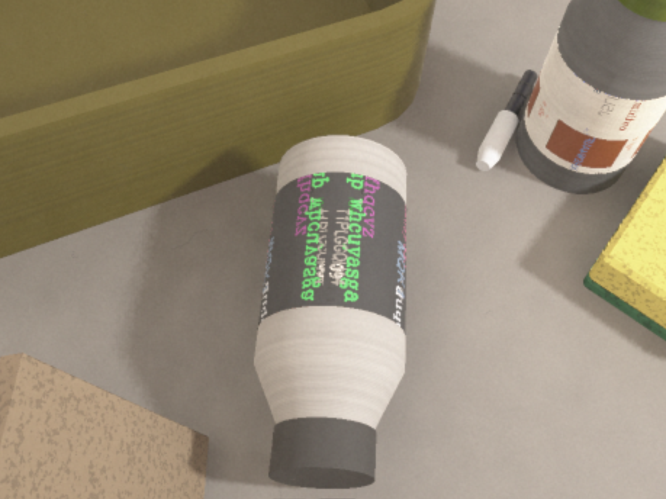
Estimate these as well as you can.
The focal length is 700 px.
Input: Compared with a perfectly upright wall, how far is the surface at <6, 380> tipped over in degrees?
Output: 68°
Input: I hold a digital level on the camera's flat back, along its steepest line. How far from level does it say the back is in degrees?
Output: 28°
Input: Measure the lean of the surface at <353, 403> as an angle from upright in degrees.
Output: 53°
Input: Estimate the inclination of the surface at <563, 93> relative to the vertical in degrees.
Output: 0°
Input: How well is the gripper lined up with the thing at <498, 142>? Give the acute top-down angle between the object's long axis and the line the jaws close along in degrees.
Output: 62°
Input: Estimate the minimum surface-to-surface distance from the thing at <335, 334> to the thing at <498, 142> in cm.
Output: 4.1 cm
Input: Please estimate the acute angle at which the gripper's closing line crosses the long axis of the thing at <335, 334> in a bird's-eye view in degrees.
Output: 88°
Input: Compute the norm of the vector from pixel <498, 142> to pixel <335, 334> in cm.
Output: 12.4 cm
